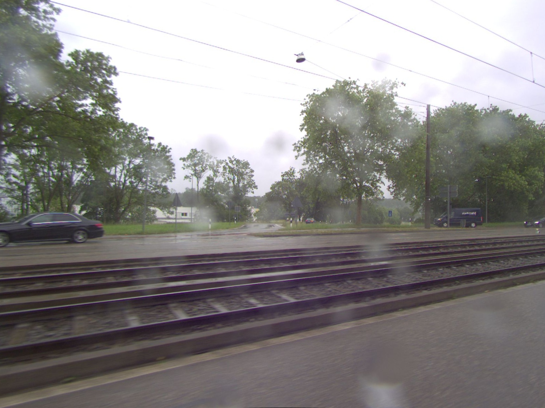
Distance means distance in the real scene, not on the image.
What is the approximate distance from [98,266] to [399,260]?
7.99 meters

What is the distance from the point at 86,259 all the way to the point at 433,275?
28.4ft

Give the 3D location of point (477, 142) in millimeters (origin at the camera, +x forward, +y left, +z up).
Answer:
(43637, -27322, 7944)

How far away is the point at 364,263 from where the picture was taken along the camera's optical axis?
8923 millimetres

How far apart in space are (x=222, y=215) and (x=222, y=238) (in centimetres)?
5065

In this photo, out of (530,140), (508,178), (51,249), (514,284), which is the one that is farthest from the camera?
(530,140)

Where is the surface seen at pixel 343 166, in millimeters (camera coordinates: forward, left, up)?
(31133, -6665, 3417)

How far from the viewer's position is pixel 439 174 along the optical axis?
46.6 metres

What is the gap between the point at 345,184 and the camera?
116ft

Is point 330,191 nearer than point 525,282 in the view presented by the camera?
No

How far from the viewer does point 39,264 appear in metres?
8.24

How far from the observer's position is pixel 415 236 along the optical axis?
1781 centimetres

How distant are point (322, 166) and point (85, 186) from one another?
37881 millimetres

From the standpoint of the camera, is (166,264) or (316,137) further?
(316,137)

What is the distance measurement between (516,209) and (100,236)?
6579cm

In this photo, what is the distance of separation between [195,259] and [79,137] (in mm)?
16169

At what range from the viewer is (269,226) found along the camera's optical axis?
23861 mm

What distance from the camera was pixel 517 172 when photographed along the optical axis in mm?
43658

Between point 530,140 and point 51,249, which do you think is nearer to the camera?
point 51,249

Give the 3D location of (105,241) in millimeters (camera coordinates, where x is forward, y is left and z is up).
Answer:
(14985, 7281, -1601)

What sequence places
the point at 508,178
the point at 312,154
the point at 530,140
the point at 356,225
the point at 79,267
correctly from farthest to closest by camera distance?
the point at 530,140 > the point at 508,178 > the point at 312,154 > the point at 356,225 > the point at 79,267

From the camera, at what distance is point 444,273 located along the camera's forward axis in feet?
26.7

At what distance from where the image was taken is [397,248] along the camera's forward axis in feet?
42.9
